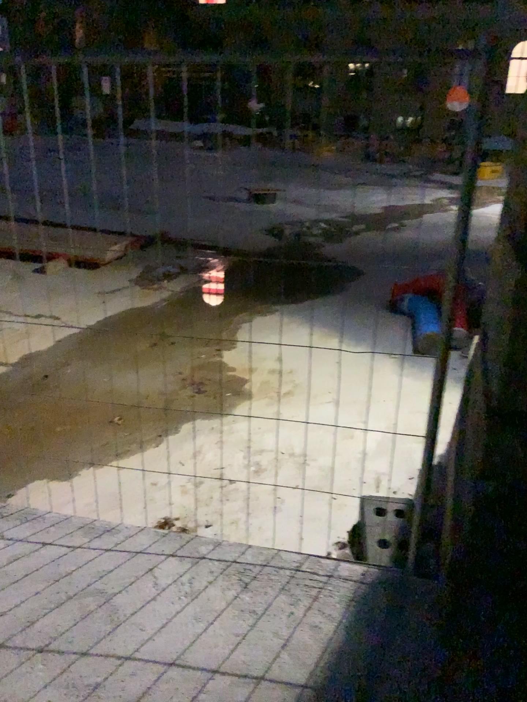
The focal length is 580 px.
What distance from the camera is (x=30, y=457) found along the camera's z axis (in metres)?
3.25

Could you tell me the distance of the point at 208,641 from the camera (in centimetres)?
177

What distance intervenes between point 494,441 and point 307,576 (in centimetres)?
79

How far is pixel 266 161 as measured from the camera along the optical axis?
1.81 metres

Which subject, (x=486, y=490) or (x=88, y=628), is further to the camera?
(x=486, y=490)

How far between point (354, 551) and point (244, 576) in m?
0.49

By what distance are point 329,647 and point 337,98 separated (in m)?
1.63

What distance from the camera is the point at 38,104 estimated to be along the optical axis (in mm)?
1898

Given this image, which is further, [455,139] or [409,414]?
[409,414]

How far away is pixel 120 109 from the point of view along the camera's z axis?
72.6 inches

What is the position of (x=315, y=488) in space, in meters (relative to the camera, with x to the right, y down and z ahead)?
(0.27, 0.74, 2.96)

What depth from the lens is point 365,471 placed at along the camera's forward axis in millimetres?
3131

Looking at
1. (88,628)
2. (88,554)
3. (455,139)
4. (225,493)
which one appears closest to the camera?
(455,139)

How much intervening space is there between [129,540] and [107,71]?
164 cm

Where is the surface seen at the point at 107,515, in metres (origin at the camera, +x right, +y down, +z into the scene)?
(-0.72, 0.79, 2.68)

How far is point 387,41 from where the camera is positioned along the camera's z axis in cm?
163

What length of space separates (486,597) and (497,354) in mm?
820

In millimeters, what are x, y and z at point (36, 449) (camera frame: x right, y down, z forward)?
(-1292, 607, 3320)

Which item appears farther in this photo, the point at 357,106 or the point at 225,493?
the point at 225,493

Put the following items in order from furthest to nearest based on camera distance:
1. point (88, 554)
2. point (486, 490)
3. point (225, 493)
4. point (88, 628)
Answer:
point (225, 493), point (88, 554), point (486, 490), point (88, 628)

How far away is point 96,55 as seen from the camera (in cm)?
179

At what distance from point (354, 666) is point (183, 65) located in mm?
1852

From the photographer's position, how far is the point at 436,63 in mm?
1614
